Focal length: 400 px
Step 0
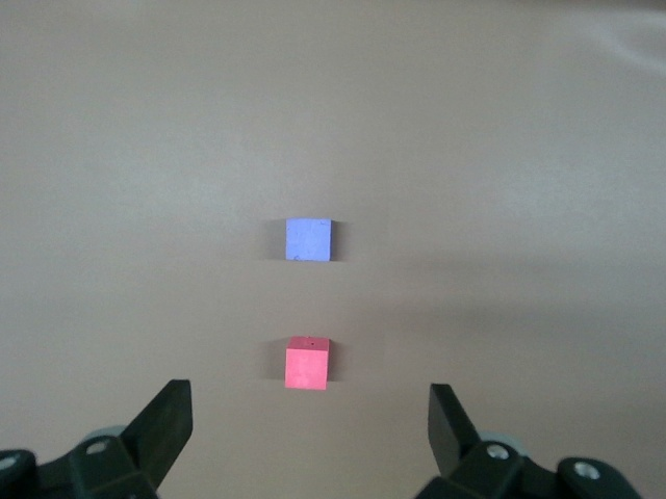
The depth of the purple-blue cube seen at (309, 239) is 56 cm.
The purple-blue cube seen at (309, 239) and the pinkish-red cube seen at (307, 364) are 18 cm apart.
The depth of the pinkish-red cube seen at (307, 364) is 58 cm.
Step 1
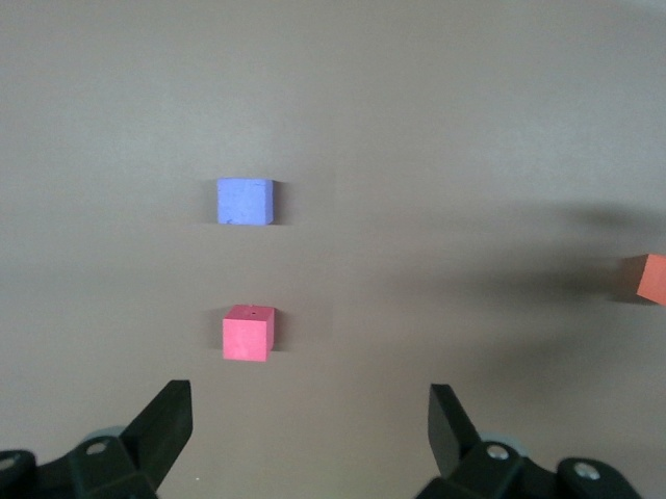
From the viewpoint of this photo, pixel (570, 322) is 60 cm away.
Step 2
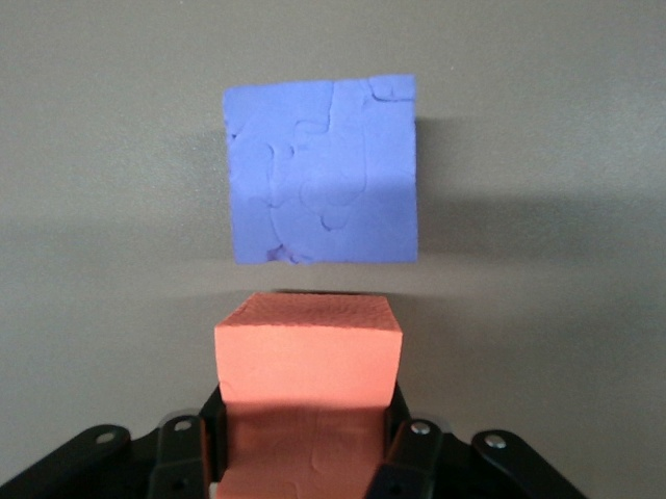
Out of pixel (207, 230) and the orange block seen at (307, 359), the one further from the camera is pixel (207, 230).
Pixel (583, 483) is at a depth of 20 cm.
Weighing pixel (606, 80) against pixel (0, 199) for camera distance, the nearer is pixel (606, 80).
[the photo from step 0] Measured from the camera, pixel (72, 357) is 65 cm away.
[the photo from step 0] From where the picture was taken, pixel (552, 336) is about 63 cm away.
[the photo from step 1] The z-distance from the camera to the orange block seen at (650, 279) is 56 cm.
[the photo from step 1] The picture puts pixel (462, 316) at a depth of 60 cm.
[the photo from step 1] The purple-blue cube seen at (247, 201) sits 51 cm from the camera.
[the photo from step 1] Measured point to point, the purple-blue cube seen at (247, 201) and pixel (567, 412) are 58 cm apart.
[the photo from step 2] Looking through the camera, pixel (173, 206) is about 20 cm away.
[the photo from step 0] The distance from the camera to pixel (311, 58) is 60 cm.
